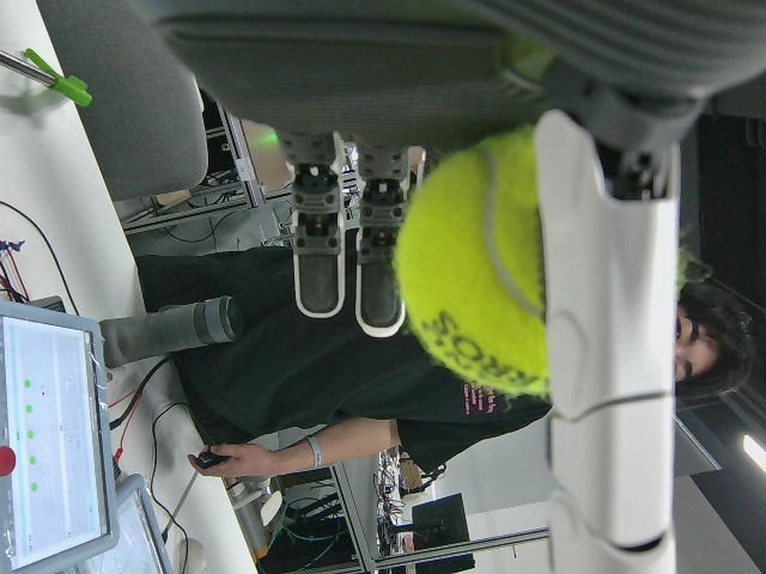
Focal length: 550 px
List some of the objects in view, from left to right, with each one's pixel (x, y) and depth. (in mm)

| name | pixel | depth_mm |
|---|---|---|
| black monitor | [58, 493] | 629 |
| green-handled metal tool | [73, 87] | 878 |
| gray cylindrical bottle | [127, 340] | 913 |
| gray chair | [145, 129] | 1179 |

